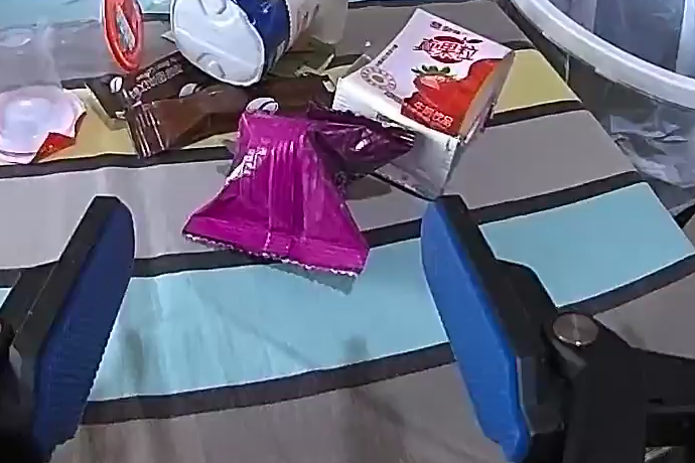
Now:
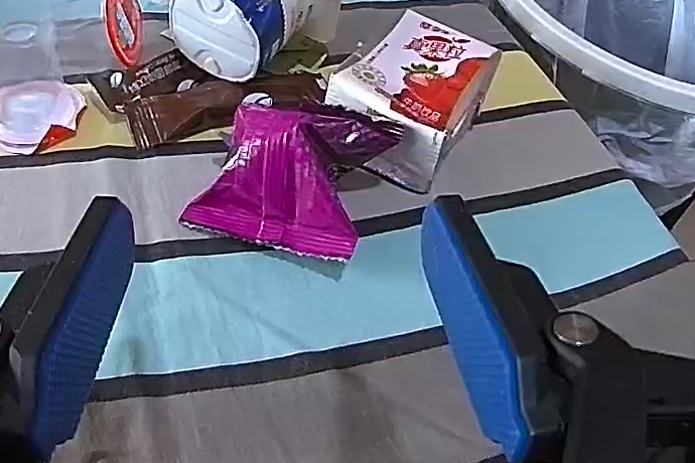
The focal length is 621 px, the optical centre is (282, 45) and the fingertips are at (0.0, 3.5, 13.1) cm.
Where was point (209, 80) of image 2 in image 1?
[212, 84]
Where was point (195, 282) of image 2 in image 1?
[199, 298]
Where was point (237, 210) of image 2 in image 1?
[242, 222]
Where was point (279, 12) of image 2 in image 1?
[284, 13]
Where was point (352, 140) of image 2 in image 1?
[361, 147]
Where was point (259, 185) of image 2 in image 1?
[266, 196]
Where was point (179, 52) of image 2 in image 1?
[181, 56]
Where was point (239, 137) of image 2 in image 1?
[243, 145]
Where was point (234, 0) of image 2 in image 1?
[237, 2]
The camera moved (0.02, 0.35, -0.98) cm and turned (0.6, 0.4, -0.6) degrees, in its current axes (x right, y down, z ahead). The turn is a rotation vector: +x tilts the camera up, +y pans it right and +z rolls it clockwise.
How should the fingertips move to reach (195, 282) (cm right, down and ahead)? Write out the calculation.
In image 1: (199, 298)
Lens distortion: too large to triangulate
Depth by eye ~ 19.5 cm
Right of the camera ~ -2.9 cm
Down from the camera ~ 7.9 cm
From the fingertips = (right, down, depth) - fingertips = (-2.9, 7.9, 19.5) - (0.0, 3.5, 13.1) = (-2.9, 4.4, 6.4) cm
Between the fingers? no
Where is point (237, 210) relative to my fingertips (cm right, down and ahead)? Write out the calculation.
In image 1: (242, 222)
Lens distortion: small
Corrected for the turn = (242, 222) rotated by (-0.6, -0.4, 0.6) degrees = (236, 229)
Shift in y = 229 - 210 = 19 px
Pixels from centre = 229 - 45 = 184 px
Depth = (focal length * move down - pixels from centre * move ahead) / shift = (621 * 0.35 - 184 * (-0.98)) / 19 = (217.35 - (-180.32)) / 19 = 397.67 / 19 = 20.9 cm
Right of the camera ~ -1.6 cm
Down from the camera ~ 5.7 cm
From the fingertips = (right, down, depth) - fingertips = (-1.6, 5.7, 20.9) - (0.0, 3.5, 13.1) = (-1.6, 2.2, 7.8) cm
Between the fingers? no
